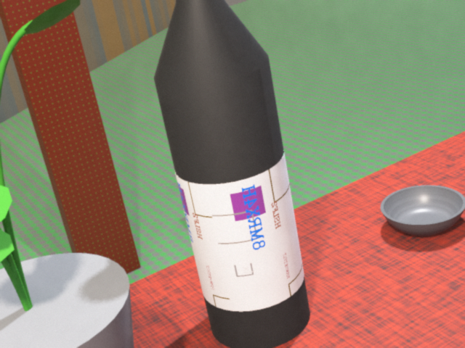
Along the viewing direction, how far away is the surface at (376, 85)?
=> 347 cm
Along the viewing direction, how far away is the bowl @ (423, 209)?
=> 79 cm
Along the viewing direction, how far away is the surface at (403, 54)?
=> 380 cm
Along the viewing direction, how far away is the surface at (45, 293)?
=> 53 cm
Along the viewing direction, how far away is the surface at (293, 199)?
=> 260 cm
Along the viewing direction, how far away is the surface at (397, 9)?
=> 462 cm
